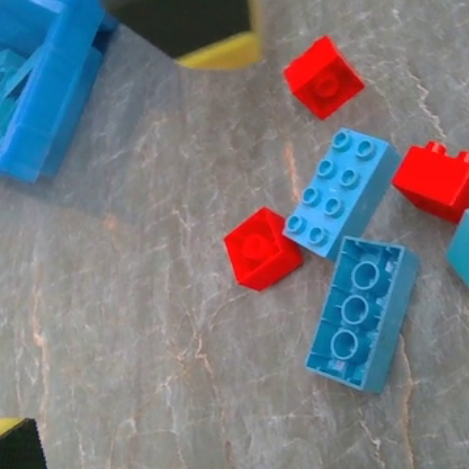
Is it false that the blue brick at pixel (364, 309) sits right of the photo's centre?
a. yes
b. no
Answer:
b. no
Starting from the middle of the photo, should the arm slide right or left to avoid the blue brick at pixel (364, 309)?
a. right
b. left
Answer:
b. left
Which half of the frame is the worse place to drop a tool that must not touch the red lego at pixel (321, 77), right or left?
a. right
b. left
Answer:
a. right
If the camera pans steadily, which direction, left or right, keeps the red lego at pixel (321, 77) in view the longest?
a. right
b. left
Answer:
a. right
